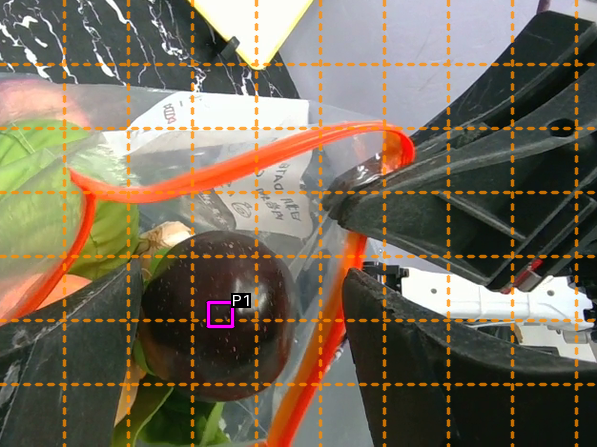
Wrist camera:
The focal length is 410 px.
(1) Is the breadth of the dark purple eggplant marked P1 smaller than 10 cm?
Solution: Yes.
